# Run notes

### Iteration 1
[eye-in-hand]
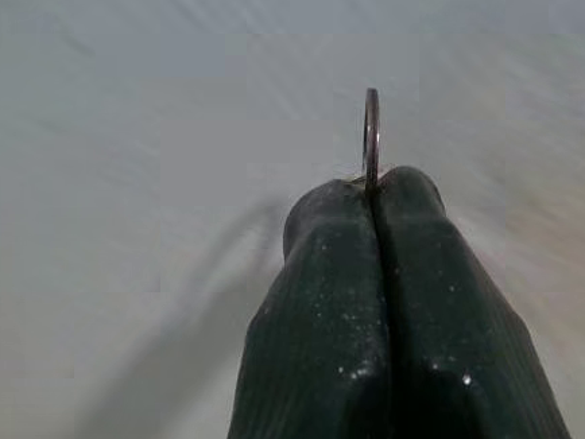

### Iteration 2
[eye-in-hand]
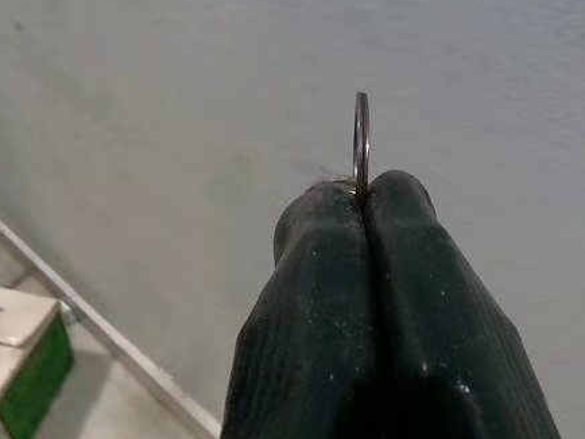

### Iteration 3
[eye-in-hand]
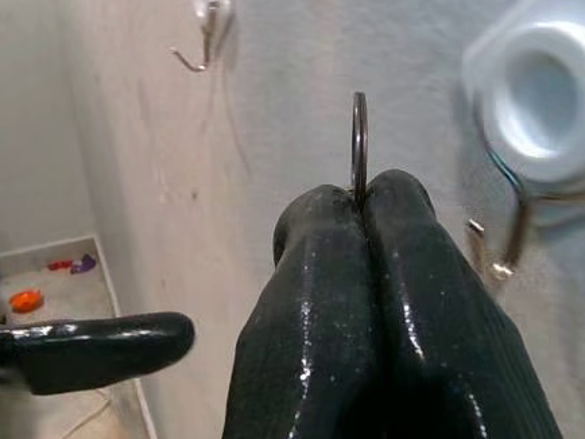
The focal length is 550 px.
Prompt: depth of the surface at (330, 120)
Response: Roughly 19.5 centimetres.

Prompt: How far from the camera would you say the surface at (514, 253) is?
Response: Roughly 12.5 centimetres.

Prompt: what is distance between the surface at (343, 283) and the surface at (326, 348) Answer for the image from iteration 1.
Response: Roughly 0.9 centimetres.

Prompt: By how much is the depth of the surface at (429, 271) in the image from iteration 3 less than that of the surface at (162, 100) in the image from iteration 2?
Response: 40.4 centimetres.

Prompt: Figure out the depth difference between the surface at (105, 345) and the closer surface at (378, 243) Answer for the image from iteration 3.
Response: Roughly 11.3 centimetres.

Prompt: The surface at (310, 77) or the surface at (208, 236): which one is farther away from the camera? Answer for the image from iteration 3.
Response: The surface at (208, 236).

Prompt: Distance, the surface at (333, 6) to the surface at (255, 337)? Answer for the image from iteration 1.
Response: Roughly 7.4 centimetres.

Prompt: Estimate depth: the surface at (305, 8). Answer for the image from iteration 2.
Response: Roughly 29.9 centimetres.

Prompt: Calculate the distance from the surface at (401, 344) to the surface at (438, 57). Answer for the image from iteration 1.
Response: Roughly 6.8 centimetres.

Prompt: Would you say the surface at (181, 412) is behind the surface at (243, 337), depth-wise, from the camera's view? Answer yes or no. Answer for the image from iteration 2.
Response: Yes.

